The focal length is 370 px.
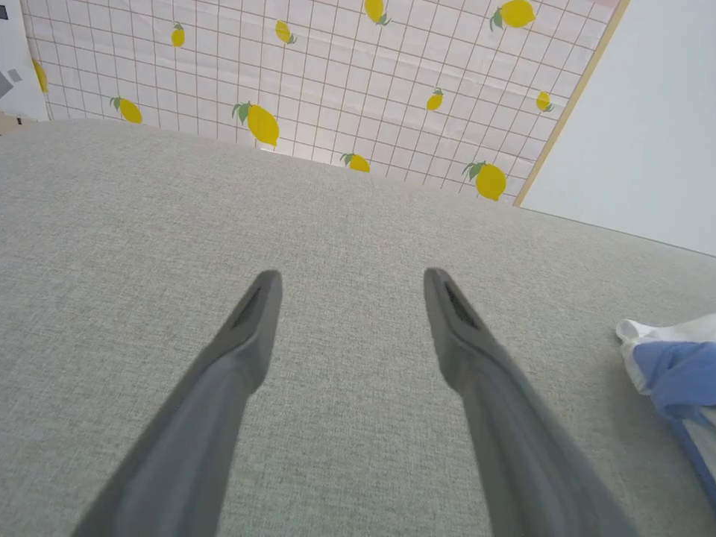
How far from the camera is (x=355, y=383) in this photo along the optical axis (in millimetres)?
196

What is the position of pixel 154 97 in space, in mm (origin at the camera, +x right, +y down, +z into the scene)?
(-494, -419, 840)

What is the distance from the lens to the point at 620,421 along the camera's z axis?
21.7cm

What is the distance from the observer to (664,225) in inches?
45.90

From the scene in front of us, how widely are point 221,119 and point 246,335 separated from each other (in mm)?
926

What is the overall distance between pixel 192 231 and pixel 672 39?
118.5 cm

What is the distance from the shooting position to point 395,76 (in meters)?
0.788

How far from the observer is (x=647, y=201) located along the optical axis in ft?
3.666

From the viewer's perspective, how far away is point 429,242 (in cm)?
31.6

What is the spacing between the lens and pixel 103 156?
321 millimetres

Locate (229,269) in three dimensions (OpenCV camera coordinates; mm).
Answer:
(-85, 0, 237)

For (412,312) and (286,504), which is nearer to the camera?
(286,504)

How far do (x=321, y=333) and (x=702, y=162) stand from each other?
1.344 metres

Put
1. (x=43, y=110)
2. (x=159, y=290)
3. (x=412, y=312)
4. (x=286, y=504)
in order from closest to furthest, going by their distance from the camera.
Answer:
(x=286, y=504)
(x=159, y=290)
(x=412, y=312)
(x=43, y=110)

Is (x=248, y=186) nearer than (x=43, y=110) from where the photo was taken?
Yes

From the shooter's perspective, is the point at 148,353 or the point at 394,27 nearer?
the point at 148,353

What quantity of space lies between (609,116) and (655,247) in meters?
0.719

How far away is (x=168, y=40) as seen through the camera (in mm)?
760

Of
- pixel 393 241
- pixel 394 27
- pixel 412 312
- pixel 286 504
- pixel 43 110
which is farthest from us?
pixel 43 110

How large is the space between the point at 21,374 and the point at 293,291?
14.3 cm

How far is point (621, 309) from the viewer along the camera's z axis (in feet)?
0.998

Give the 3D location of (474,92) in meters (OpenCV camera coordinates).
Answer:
(0.260, -0.392, 0.802)

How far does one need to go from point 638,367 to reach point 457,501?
14.0 cm
